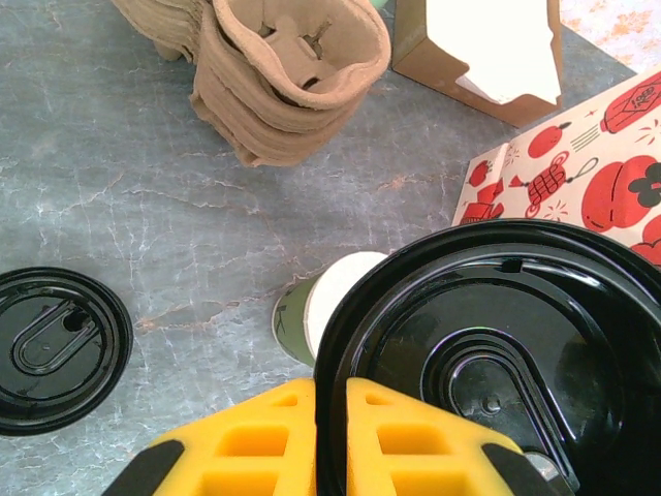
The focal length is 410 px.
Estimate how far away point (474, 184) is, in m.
0.441
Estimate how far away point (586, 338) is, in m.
0.102
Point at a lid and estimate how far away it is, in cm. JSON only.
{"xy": [65, 326], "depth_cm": 23.8}
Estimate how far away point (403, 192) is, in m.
0.422
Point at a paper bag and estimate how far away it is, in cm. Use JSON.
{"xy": [584, 169], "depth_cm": 30.5}
